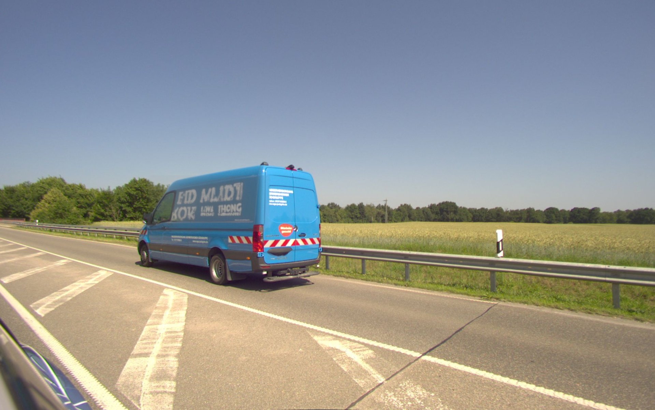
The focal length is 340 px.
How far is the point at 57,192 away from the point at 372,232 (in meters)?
65.9

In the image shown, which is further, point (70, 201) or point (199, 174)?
point (70, 201)

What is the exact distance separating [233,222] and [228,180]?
3.01 feet

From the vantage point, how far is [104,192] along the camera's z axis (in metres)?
65.7

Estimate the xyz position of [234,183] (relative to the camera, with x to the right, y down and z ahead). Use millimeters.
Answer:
(-1914, -422, 7370)

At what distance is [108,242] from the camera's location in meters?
9.72

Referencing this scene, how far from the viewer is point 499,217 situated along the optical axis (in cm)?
707

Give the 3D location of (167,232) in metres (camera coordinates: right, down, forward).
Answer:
(-4.30, 0.78, 9.45)

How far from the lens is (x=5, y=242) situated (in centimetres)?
849

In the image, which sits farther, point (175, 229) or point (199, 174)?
point (175, 229)

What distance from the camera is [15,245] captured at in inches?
310

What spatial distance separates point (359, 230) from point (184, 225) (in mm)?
4526

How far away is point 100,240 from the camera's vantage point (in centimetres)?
1032

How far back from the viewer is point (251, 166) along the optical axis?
7043 millimetres

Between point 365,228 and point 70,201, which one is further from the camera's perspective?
point 70,201

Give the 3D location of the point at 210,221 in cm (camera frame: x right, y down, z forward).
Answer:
(-256, 40, 782)

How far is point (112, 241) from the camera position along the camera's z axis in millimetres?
10372

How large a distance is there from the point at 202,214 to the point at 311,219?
296 cm

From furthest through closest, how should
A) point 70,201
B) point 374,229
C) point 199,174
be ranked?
point 70,201
point 374,229
point 199,174

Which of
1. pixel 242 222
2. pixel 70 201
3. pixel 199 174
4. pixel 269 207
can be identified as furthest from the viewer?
pixel 70 201

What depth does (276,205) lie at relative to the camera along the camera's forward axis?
6418 millimetres

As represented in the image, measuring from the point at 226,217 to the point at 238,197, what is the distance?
576 millimetres

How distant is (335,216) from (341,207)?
271mm
